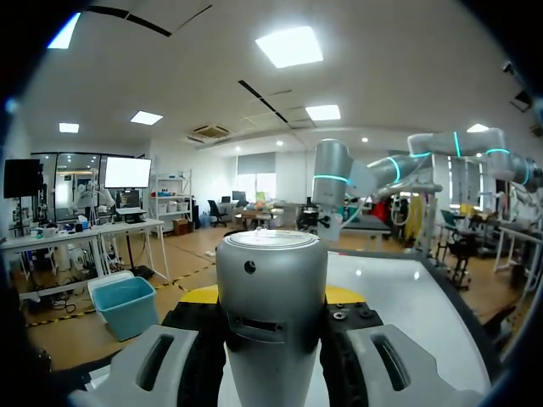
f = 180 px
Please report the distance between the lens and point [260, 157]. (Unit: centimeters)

567.0 centimeters

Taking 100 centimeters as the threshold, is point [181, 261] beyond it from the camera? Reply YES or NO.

YES

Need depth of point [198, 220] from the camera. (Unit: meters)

5.018 meters

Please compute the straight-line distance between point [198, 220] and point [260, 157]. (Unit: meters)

2.806 meters

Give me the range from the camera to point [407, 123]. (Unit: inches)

106.2 inches

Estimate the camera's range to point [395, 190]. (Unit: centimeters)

138.8 centimeters

